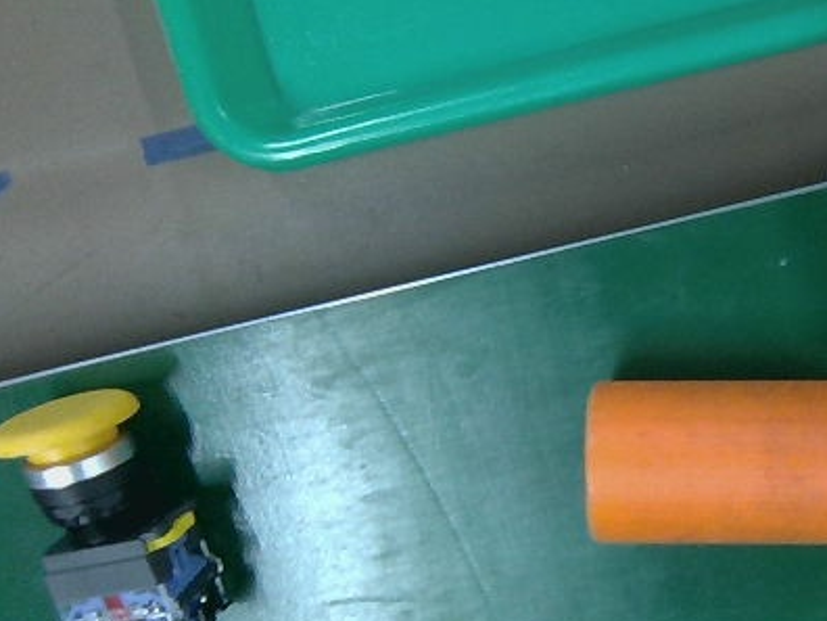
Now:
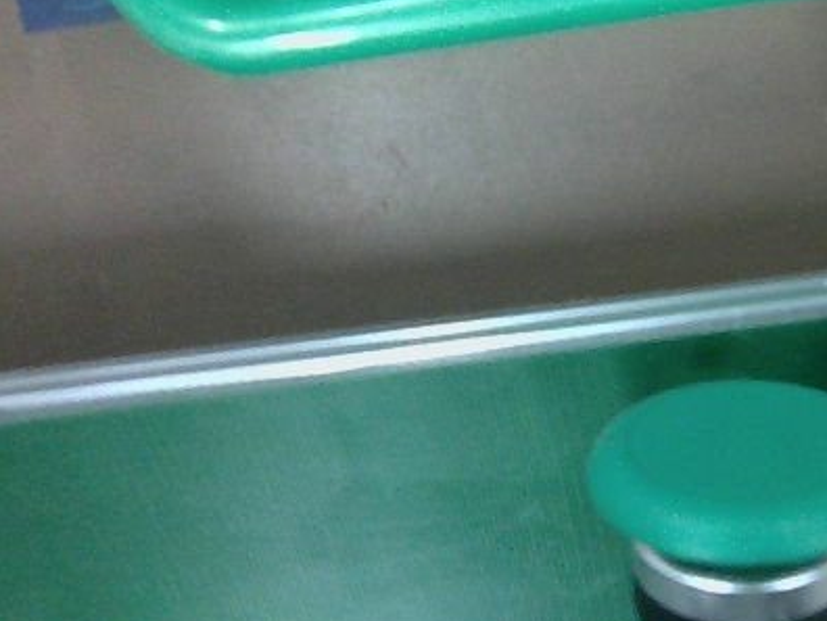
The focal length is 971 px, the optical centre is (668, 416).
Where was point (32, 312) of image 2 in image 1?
[149, 337]
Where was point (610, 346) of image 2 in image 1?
[488, 277]
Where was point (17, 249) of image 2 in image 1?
[141, 298]
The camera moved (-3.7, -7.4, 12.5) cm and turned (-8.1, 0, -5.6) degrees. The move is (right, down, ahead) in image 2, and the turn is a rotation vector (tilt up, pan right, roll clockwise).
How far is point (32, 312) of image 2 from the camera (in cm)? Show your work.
In image 1: (149, 337)
Lens distortion: small
With the camera's turn undone = (149, 337) rotated by (8.1, 0, 5.6) degrees = (153, 144)
Shift in y = 144 - 312 = -168 px
Pixels from centre = 144 - 416 = -272 px
Depth = (focal length * move down - pixels from centre * move ahead) / shift = (971 * (-7.4) - (-272) * 12.5) / (-168) = (-7185.4 - (-3400)) / (-168) = -3785.4 / (-168) = 22.5 cm
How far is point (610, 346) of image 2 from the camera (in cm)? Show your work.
In image 1: (488, 277)
Lens distortion: small
With the camera's turn undone = (488, 277) rotated by (8.1, 0, 5.6) degrees = (504, 116)
Shift in y = 116 - 346 = -230 px
Pixels from centre = 116 - 416 = -300 px
Depth = (focal length * move down - pixels from centre * move ahead) / shift = (971 * (-7.4) - (-300) * 12.5) / (-230) = (-7185.4 - (-3750)) / (-230) = -3435.4 / (-230) = 14.9 cm
